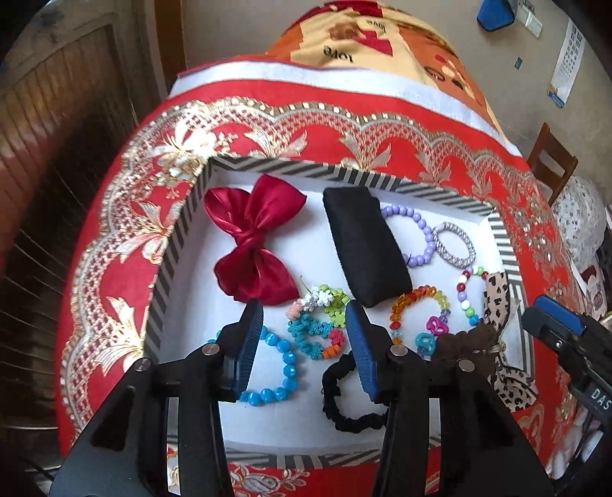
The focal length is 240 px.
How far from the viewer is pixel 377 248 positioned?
0.170 m

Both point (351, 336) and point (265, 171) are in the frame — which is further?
point (265, 171)

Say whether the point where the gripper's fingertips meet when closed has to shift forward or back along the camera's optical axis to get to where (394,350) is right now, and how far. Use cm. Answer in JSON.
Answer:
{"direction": "back", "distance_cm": 5.4}

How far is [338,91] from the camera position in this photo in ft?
0.898

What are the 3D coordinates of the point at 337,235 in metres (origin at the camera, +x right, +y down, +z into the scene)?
(0.028, -0.012, 0.192)

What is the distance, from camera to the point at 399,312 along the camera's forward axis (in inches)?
6.90

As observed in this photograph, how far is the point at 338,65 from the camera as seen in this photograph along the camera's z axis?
11.01 inches

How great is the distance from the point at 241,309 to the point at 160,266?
0.217 feet

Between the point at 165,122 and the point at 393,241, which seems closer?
the point at 393,241

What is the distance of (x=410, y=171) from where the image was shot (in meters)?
0.271

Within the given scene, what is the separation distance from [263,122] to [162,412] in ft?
0.936

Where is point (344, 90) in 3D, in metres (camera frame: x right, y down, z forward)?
(0.059, -0.227, 0.275)

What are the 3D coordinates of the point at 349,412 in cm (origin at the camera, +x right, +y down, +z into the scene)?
(3.3, 11.5, 13.7)

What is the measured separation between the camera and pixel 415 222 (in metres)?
0.228

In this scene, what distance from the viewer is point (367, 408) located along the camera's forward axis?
0.458 ft

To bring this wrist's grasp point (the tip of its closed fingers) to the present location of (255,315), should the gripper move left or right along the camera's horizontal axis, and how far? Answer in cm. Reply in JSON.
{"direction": "left", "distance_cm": 2.2}

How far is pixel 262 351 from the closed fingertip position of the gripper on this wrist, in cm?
5.1

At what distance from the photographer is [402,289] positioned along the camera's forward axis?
0.174 m

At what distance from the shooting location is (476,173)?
29.6 cm

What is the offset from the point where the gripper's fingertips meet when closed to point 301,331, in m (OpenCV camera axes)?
(-0.001, 0.022, 0.029)

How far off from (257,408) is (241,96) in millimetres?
334

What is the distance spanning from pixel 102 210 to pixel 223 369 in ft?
0.813

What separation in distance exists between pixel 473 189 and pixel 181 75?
0.496 meters

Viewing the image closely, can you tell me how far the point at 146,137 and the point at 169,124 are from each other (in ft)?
0.118

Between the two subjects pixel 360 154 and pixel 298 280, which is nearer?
pixel 298 280

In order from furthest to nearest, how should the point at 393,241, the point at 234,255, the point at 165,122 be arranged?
the point at 165,122 → the point at 393,241 → the point at 234,255

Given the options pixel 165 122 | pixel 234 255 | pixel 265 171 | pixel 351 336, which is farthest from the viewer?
pixel 165 122
